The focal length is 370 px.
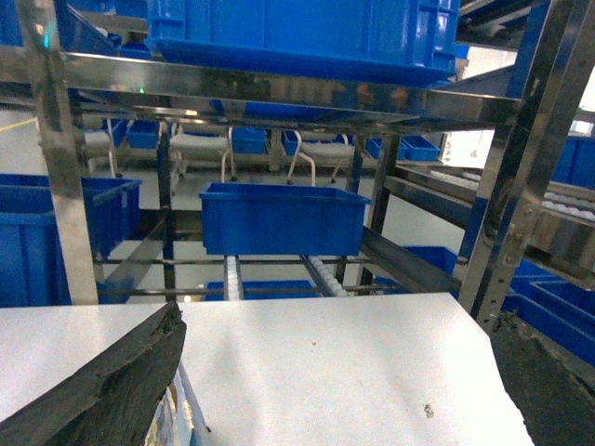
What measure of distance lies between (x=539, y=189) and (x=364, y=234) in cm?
62.3

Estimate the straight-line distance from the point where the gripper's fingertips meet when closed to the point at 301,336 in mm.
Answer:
467

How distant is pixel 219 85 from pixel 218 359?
0.352 metres

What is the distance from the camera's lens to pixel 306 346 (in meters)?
0.530

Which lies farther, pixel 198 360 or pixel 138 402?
pixel 198 360

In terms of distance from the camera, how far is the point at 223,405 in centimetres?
42.5

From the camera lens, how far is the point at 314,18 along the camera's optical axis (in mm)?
472

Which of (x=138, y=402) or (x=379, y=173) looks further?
(x=379, y=173)

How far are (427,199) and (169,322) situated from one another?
1036 mm

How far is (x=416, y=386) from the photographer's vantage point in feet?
1.567

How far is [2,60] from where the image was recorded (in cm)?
42.5

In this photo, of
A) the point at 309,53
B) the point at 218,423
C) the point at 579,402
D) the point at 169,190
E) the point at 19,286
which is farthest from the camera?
the point at 169,190

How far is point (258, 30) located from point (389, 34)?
17.4 cm

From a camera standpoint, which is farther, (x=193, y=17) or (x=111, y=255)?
(x=111, y=255)

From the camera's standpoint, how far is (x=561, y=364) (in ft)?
0.253

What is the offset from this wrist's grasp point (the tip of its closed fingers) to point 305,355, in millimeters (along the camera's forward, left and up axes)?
(413, 9, -148)

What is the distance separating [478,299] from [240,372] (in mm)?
530

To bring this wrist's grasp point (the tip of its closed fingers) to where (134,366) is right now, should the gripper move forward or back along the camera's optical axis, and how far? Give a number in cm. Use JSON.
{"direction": "back", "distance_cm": 2.7}

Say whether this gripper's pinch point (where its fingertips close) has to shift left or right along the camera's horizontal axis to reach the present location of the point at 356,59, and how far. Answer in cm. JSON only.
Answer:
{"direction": "right", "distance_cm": 5.8}

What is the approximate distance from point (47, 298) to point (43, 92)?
350mm

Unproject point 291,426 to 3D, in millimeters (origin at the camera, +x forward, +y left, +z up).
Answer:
(410, 15, -215)

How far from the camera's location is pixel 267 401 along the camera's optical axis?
43.6cm

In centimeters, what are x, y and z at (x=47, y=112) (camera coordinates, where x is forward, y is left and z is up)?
(44.9, 31.3, 14.5)

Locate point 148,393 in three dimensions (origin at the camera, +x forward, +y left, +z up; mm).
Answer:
(81, 34, -35)

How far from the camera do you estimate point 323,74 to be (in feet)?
1.701

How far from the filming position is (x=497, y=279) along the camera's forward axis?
2.421 ft

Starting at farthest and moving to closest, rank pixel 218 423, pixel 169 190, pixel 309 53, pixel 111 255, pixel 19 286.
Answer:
1. pixel 169 190
2. pixel 111 255
3. pixel 19 286
4. pixel 309 53
5. pixel 218 423
